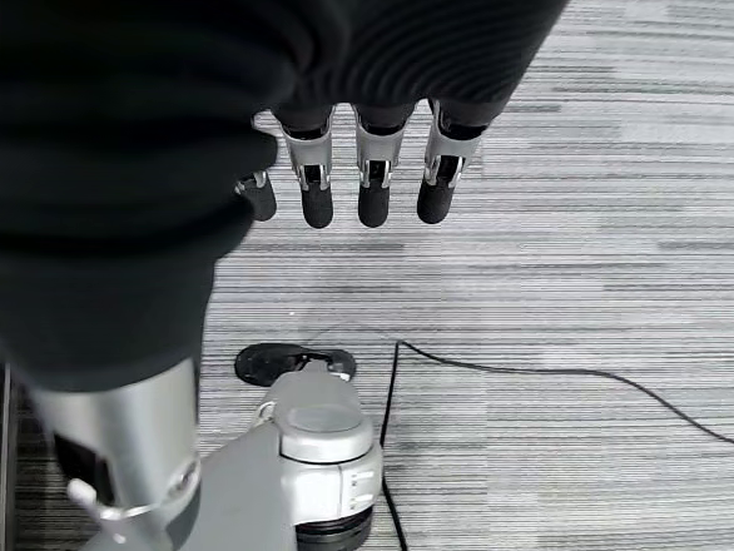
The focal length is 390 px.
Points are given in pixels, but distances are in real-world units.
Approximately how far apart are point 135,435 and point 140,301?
29mm

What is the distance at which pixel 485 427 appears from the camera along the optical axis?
23.96 inches

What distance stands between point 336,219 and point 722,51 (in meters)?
0.720

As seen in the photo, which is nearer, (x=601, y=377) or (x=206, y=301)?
(x=206, y=301)

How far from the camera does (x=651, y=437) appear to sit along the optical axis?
0.629m

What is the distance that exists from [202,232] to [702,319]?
0.824m

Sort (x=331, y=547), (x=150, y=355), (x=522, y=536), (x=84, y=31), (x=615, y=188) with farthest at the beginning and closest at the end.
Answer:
(x=615, y=188), (x=522, y=536), (x=331, y=547), (x=150, y=355), (x=84, y=31)

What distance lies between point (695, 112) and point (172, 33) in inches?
35.60

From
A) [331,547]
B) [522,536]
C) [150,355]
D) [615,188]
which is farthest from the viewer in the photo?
[615,188]

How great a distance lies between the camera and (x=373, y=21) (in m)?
0.071

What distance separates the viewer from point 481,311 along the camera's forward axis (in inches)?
24.97

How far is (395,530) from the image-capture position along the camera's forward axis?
0.575m

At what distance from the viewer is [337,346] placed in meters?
0.608

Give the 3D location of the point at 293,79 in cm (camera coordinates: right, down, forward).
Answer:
(-1.4, -3.6, 7.5)

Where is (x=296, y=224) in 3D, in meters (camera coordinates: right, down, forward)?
(-0.114, -0.081, 0.629)

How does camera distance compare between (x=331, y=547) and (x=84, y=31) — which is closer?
(x=84, y=31)

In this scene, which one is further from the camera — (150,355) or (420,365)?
(420,365)

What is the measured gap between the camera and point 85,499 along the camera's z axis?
72 mm

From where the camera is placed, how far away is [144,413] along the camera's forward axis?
0.067 meters

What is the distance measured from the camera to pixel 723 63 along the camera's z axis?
2.374 feet

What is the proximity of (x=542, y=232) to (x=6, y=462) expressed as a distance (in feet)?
2.433

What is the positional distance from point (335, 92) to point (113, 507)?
0.328 feet

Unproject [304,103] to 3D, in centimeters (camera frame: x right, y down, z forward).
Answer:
(-1.5, -4.1, 9.7)
